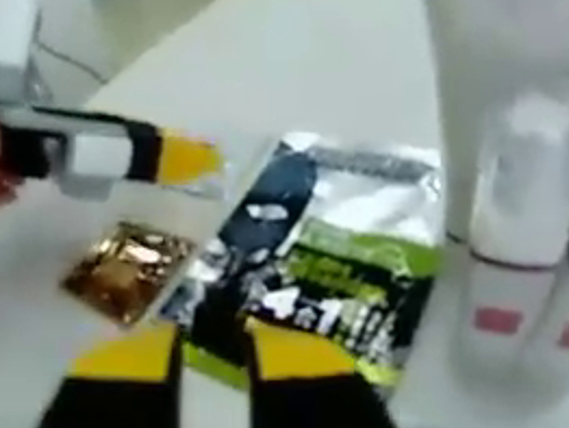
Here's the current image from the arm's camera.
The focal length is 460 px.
| the spot at (142, 185) distance from viewpoint | 29.8 centimeters |
| the spot at (496, 255) distance from viewpoint | 10.9 centimeters |
| the spot at (274, 237) distance from viewpoint | 23.9 centimeters |
